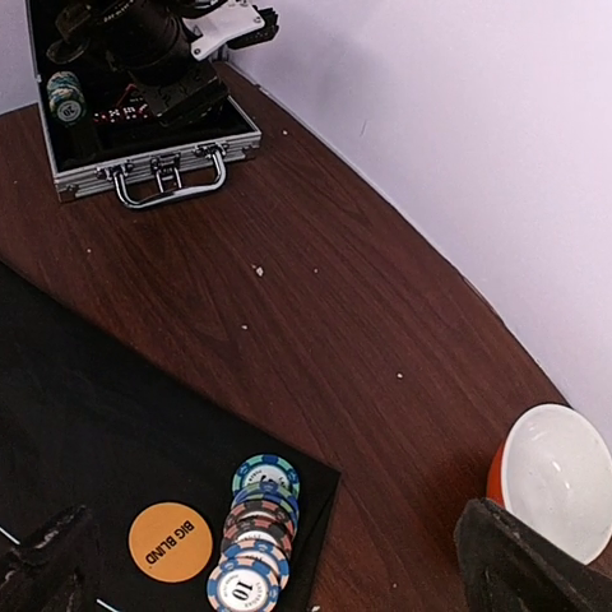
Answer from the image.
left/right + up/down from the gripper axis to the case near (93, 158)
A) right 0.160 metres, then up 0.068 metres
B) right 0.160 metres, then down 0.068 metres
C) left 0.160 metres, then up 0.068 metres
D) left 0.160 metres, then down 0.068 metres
C
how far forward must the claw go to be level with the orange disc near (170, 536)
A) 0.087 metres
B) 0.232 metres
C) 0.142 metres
A
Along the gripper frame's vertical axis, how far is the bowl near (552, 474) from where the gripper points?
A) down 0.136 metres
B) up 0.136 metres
A
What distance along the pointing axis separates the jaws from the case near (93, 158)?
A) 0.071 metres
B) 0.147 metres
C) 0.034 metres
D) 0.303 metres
D
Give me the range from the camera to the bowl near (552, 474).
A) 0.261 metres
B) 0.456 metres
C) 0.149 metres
A
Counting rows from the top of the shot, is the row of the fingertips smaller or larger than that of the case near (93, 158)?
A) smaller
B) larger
B
